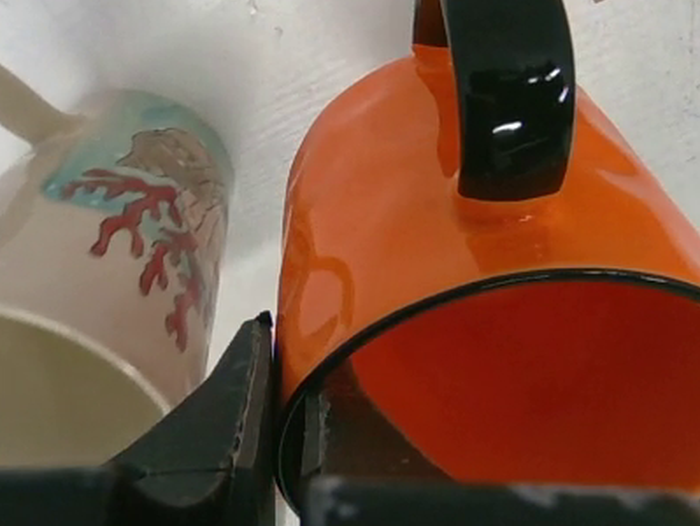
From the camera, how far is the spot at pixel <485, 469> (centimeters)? Approximately 15.7 cm
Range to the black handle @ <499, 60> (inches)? Approximately 3.5 in
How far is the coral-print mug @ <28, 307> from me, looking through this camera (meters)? Approximately 0.147 m
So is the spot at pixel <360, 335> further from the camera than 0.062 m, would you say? Yes
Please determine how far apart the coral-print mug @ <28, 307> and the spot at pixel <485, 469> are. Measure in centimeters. Approximately 10.7 cm
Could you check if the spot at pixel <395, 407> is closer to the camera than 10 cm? No
